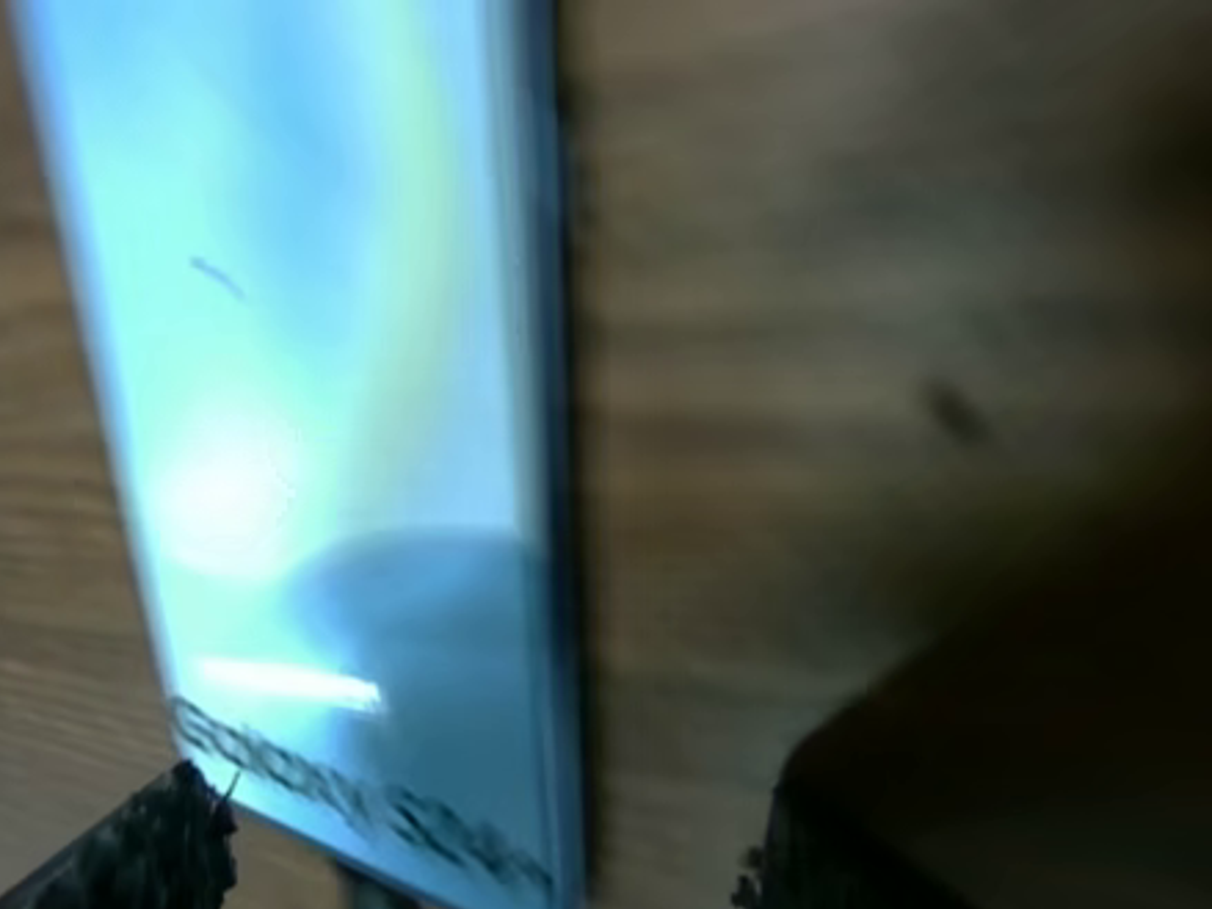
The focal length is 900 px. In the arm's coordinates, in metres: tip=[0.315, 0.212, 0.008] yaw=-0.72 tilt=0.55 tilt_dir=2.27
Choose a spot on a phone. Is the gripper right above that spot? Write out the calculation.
Phone: at (302, 147)
Where the gripper would land: (556, 766)
Gap right in the picture ≈ -0.031 m
Gap up in the picture ≈ 0.067 m
Picture right, in the arm's axes = (cos(yaw), sin(yaw)) = (cos(-0.72), sin(-0.72)) = (0.752, -0.659)
Picture up, in the arm's axes = (-sin(yaw), cos(yaw)) = (0.659, 0.752)
Move = gap right · picture right + gap up · picture up = -0.031 · (0.752, -0.659) + 0.067 · (0.659, 0.752) = (0.021, 0.071) m
New position = tip + move = (0.315, 0.212) + (0.021, 0.071) = (0.336, 0.283) m
Length of the move = √(0.021² + 0.071²) = 0.074 m
Lined up (within 0.02 m)? 0.074 ≥ 0.02, so no
